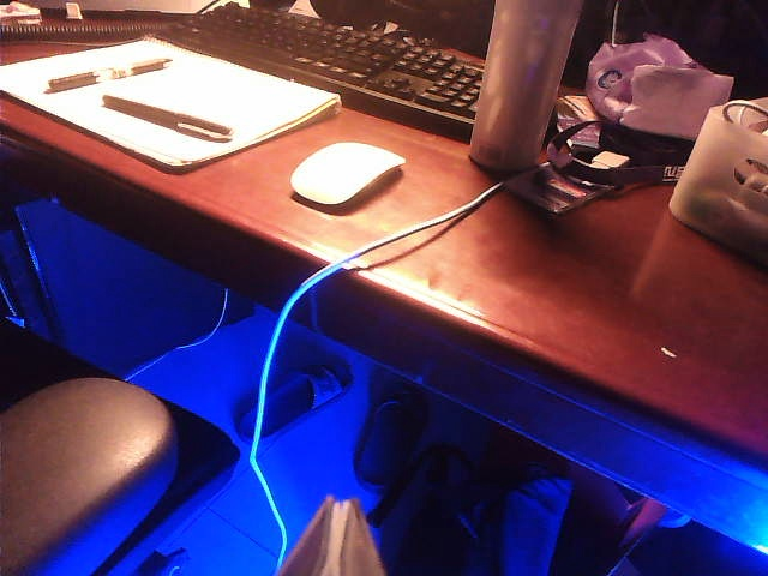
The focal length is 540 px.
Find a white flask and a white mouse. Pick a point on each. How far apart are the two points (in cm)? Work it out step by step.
White flask: pixel (532, 33), depth ≈ 43.1 cm
White mouse: pixel (340, 171), depth ≈ 44.3 cm
Gap across the image ≈ 18.5 cm
Depth gap = 44.3 - 43.1 = 1.2 cm
Distance = √(gap across the image² + depth gap²) = √(18.5² + 1.2²) = 18.5 cm
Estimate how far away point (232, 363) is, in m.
1.425
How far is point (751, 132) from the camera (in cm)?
39.2
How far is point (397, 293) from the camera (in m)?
0.339
